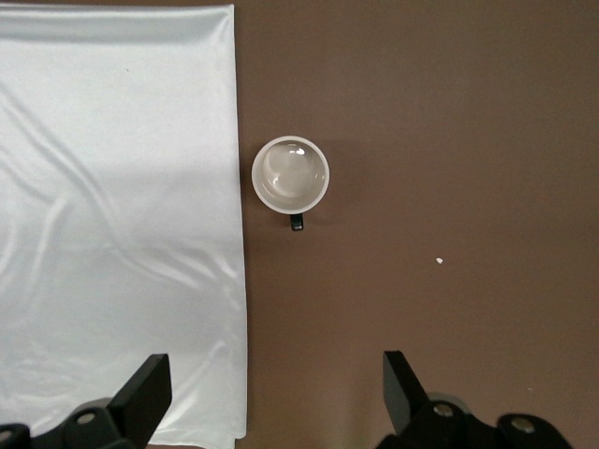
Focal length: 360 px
the cup at [290, 168] less than 200 millimetres from the end effector fingertips
no

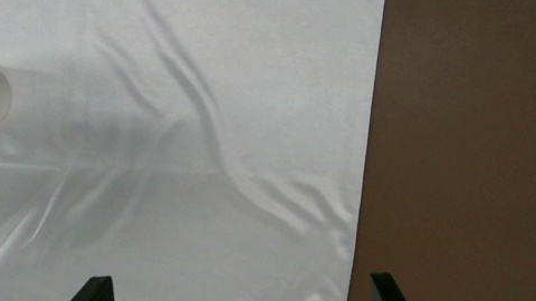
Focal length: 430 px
the cloth at [175, 154] less than 300 millimetres from the end effector fingertips
no

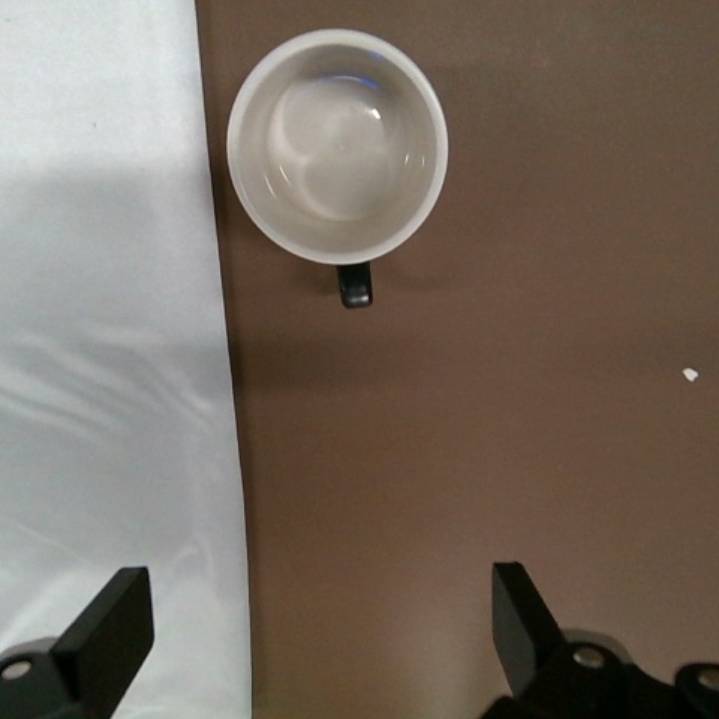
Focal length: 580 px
the cup at [336, 123] less than 530 millimetres from the end effector fingertips
yes

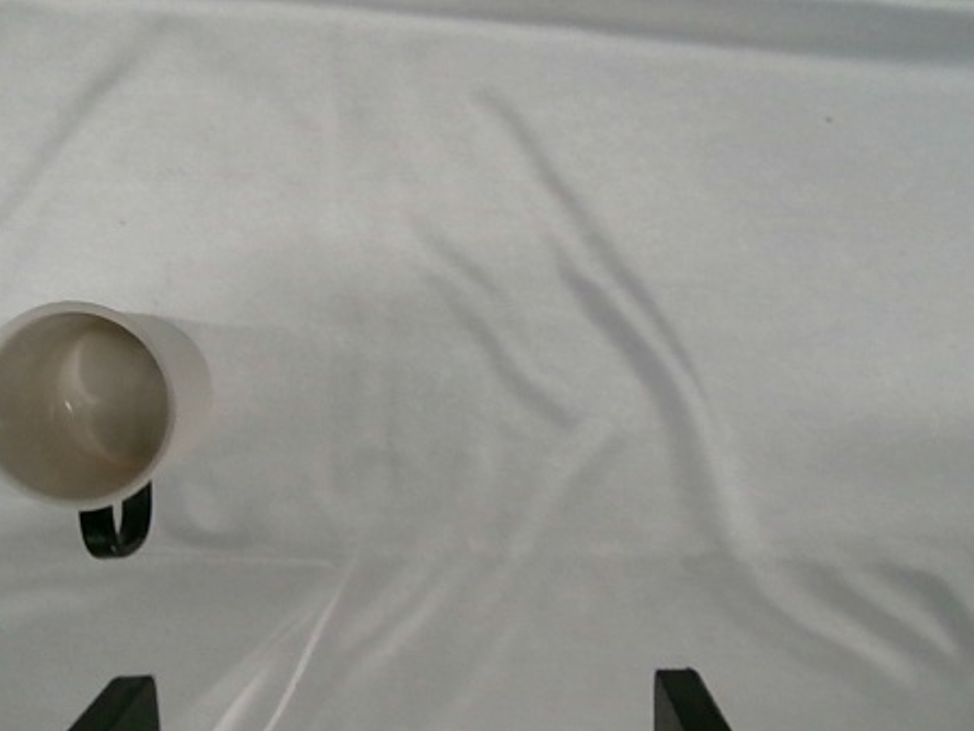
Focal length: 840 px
the cup at [96, 394] less than 260 millimetres from the end effector fingertips
no

